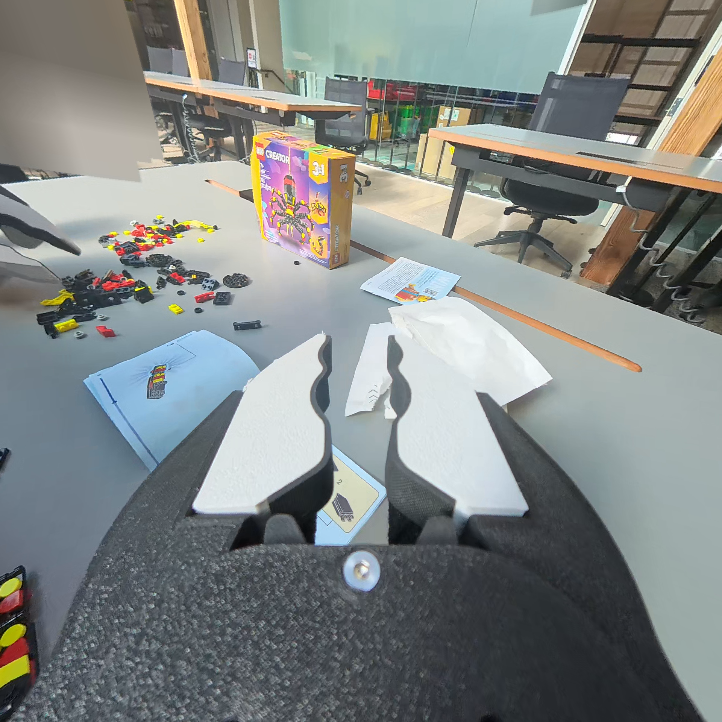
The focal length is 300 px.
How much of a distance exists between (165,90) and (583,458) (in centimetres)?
440.1

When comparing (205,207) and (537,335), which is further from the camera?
(205,207)

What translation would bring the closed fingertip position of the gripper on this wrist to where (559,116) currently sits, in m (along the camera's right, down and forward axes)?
(1.228, -1.501, 1.731)

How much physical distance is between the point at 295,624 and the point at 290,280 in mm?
415

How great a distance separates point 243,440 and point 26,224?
0.437 metres

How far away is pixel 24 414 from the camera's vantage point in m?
0.239

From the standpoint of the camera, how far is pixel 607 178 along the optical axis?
1.326 meters

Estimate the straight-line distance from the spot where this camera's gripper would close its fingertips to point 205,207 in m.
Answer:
0.625

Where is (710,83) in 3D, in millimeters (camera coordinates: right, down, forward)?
(1646, -1308, 1426)

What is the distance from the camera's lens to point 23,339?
11.74 inches

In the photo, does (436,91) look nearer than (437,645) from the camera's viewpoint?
No

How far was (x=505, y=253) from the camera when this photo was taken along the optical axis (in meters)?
2.349

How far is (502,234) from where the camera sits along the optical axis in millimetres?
2352

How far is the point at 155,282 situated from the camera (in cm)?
38.9

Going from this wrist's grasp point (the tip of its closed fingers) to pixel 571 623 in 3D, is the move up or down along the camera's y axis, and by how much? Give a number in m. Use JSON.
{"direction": "down", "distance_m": 0.048}

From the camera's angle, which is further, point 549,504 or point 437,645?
point 549,504

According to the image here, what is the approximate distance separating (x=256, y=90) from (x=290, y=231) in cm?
338.3

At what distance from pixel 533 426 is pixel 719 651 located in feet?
0.493

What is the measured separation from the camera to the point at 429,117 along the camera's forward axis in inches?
150.45

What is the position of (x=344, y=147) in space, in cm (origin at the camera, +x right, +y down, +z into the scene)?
(-16.8, -219.4, 311.4)

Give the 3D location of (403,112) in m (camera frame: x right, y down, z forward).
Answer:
(0.550, -3.233, 3.936)

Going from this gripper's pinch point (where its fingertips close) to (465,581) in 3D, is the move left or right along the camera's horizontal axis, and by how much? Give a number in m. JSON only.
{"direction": "right", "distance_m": 0.017}

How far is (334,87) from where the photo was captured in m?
3.224

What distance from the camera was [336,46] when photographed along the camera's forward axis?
382.7 centimetres

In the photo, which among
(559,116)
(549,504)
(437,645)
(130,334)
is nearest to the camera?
(437,645)

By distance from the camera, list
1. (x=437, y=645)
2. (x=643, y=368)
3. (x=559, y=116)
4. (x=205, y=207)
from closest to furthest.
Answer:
1. (x=437, y=645)
2. (x=643, y=368)
3. (x=205, y=207)
4. (x=559, y=116)

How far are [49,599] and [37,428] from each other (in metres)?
0.131
